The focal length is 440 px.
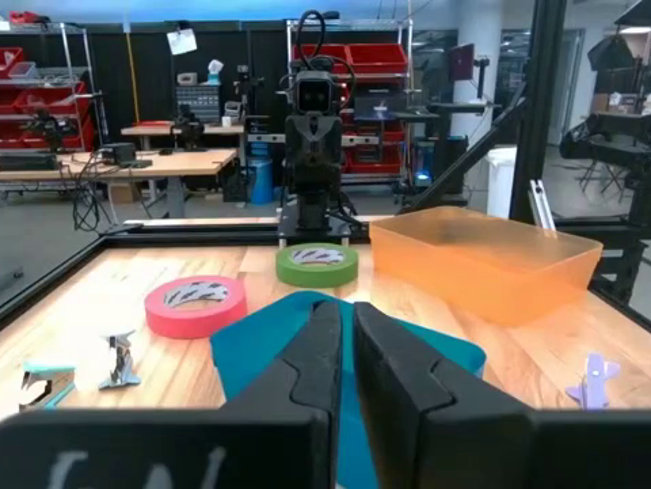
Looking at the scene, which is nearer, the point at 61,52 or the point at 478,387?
the point at 478,387

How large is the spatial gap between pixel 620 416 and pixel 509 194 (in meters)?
0.851

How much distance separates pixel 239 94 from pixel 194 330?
4138 mm

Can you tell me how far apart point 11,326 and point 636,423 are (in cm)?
60.5

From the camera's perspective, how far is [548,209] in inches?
27.78

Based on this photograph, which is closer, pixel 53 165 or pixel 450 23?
pixel 53 165

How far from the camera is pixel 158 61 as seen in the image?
422.1 cm

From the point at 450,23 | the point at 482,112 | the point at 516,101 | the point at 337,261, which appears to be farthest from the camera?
the point at 450,23

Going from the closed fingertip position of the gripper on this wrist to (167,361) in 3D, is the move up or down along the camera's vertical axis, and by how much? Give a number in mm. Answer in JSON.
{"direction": "down", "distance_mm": 96}

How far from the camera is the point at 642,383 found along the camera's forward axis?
39.9cm

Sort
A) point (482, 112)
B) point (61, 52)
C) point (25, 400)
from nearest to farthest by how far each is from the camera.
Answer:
point (25, 400), point (482, 112), point (61, 52)

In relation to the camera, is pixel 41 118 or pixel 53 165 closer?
pixel 53 165

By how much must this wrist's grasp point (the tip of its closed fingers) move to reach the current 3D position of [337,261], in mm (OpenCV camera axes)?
(10, 4, 522)

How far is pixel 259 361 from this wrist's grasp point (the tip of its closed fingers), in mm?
269

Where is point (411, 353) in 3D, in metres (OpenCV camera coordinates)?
(0.015, 0.019, 0.076)

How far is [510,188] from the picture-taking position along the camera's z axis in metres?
0.797

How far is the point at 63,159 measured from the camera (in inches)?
85.35

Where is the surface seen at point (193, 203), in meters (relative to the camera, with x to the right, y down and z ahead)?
(-0.890, -0.278, 2.922)

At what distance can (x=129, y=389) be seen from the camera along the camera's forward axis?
1.262ft

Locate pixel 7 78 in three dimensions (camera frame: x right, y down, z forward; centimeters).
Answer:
(-302.2, -157.9, 403.1)

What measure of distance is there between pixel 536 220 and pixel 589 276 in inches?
6.67

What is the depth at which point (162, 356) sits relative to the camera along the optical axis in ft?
1.425

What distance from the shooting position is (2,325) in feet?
1.599

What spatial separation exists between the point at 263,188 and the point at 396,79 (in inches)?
60.94

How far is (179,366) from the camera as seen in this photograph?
1.376 ft

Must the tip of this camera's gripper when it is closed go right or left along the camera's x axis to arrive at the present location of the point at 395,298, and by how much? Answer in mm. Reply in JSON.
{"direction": "right", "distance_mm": 83}

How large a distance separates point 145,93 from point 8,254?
2068 mm
